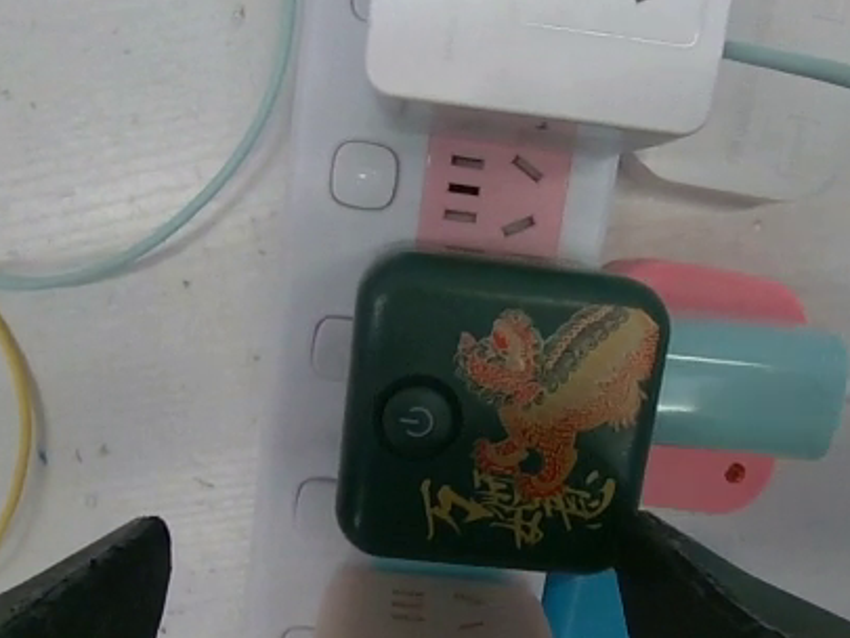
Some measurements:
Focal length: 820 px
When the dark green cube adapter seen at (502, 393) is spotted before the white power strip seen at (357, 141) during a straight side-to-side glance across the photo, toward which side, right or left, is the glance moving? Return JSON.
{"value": "left"}

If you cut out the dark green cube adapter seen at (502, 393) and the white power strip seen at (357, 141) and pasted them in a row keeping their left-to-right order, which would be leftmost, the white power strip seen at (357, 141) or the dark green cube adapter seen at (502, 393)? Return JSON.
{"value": "the white power strip"}

